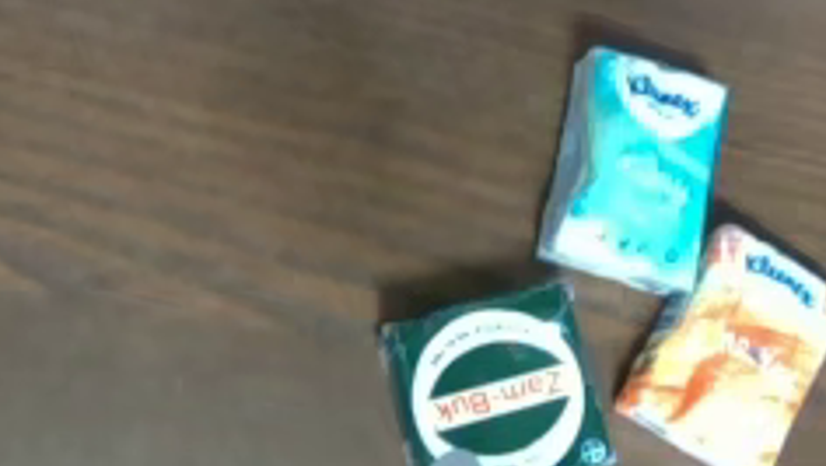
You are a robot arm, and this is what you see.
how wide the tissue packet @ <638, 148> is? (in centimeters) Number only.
5.2
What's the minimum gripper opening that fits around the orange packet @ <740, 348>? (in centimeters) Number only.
5.5
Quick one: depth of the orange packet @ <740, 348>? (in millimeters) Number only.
375
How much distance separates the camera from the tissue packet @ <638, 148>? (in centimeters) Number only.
37.9
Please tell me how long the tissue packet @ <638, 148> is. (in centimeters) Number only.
7.6
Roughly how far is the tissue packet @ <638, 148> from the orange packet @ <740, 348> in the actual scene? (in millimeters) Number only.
74
